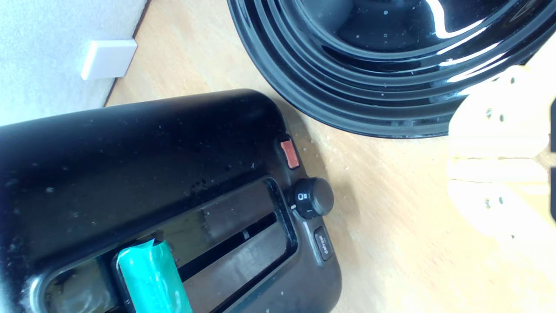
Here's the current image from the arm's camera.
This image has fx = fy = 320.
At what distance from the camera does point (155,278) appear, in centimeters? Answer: 18.1
